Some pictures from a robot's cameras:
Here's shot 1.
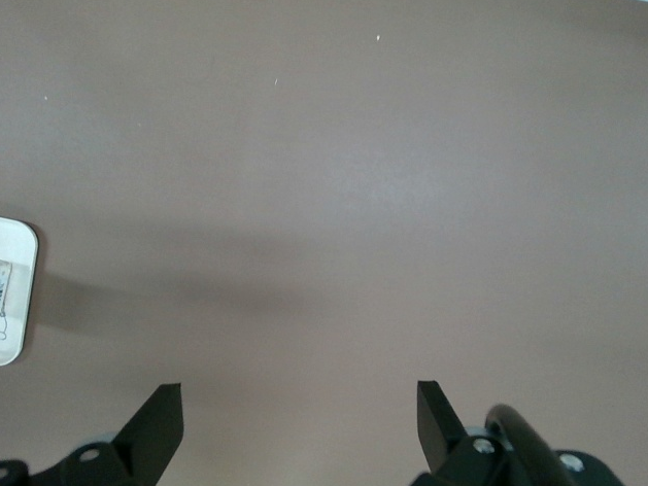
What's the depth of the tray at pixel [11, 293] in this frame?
58 cm
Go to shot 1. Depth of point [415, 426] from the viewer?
62 cm
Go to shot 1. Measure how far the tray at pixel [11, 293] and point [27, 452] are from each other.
25 cm
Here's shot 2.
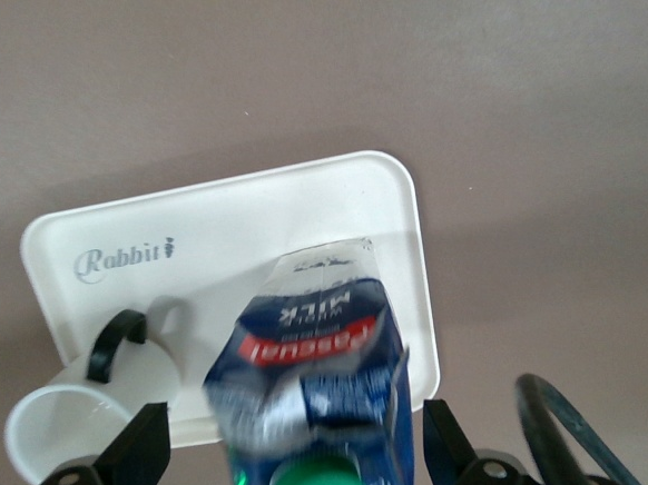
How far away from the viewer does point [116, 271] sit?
35 cm
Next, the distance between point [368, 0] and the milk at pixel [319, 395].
26 cm
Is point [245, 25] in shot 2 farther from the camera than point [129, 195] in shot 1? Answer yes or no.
no
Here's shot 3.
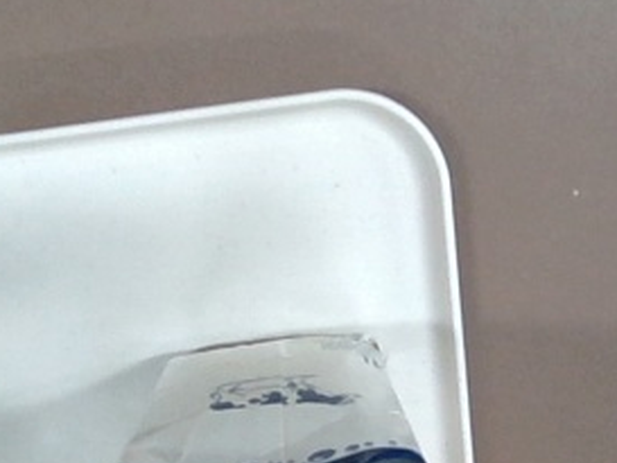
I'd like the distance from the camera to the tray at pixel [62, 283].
30 cm
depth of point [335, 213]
30 cm
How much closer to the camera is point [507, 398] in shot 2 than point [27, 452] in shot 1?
24 cm
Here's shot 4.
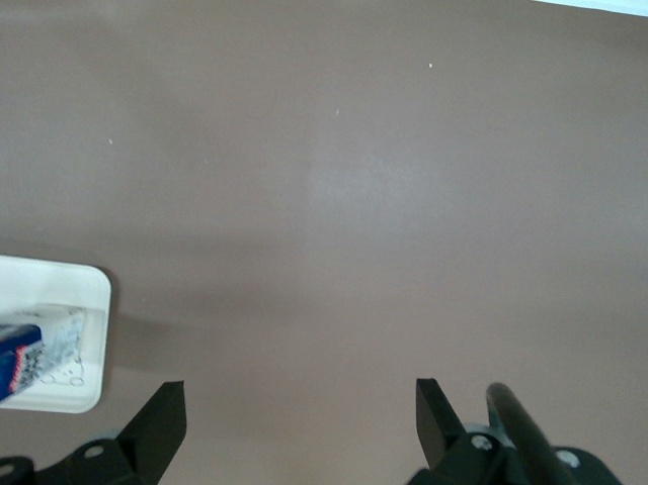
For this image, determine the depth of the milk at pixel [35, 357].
45 cm
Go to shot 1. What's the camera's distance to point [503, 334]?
60 cm
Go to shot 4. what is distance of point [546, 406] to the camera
65 cm
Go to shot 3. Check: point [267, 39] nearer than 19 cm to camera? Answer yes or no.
no
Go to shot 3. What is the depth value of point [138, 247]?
30 cm
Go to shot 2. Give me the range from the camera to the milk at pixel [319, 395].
15 cm
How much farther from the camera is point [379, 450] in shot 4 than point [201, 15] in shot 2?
33 cm
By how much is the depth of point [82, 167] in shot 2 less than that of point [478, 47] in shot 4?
25 cm
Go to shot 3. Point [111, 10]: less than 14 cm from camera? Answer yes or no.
no
